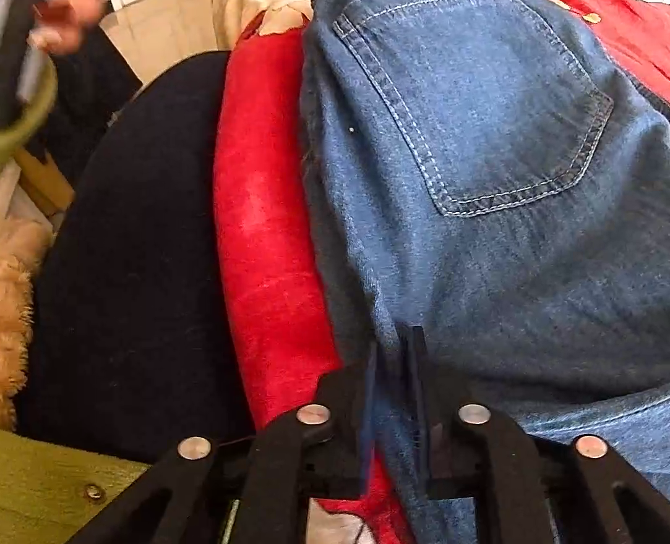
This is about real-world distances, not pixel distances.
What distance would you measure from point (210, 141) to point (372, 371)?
0.134 meters

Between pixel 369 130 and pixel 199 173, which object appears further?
pixel 199 173

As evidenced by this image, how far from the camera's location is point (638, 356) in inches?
3.45

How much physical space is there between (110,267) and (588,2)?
0.419 m

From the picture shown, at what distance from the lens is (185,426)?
0.401 feet

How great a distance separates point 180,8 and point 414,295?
88.46 inches

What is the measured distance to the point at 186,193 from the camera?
158mm

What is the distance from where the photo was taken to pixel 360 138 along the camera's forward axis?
13.0cm

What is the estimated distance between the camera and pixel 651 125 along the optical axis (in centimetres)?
10.6

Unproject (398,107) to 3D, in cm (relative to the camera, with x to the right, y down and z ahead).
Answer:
(2.2, -6.1, 13.0)

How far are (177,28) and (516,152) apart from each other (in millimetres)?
1913

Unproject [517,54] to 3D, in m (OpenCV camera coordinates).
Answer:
(0.080, -0.098, 0.137)

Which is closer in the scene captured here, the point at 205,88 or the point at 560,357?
the point at 560,357

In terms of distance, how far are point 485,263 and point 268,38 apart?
167 mm

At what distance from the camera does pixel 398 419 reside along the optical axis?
0.342 ft

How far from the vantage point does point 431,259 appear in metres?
0.124

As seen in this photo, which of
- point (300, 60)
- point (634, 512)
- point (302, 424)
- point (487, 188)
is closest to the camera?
point (634, 512)

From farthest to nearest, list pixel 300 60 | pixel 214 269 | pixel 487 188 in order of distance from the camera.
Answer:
pixel 300 60
pixel 214 269
pixel 487 188

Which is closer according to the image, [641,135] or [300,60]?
[641,135]

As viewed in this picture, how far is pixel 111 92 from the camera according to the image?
0.892 meters

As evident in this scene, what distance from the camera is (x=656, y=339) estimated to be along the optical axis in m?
0.086

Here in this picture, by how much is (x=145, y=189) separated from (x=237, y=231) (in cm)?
5.8

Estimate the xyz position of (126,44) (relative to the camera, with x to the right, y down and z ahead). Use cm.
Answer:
(-110.3, -111.1, 146.6)
